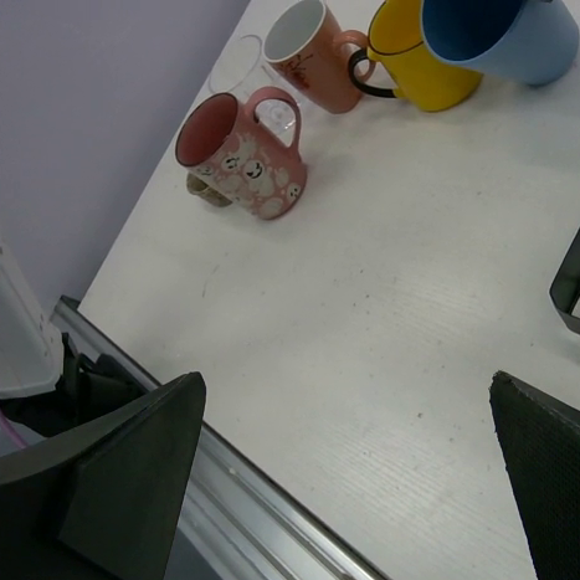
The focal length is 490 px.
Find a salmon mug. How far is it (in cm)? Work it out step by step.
Position in the image: (316, 56)
Endpoints: (295, 89), (342, 29)
Span in the image = √((342 − 295)² + (89 − 29)²) = 76 px
Physical span ≈ 7.6 cm
Distance = focal length × physical span ÷ span in the image = 490 × 7.6 ÷ 76 = 49.0 cm
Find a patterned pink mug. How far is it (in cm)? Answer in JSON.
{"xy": [246, 154], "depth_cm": 48.2}
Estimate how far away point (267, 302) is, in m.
0.523
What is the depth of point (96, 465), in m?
0.085
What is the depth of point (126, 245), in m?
0.728
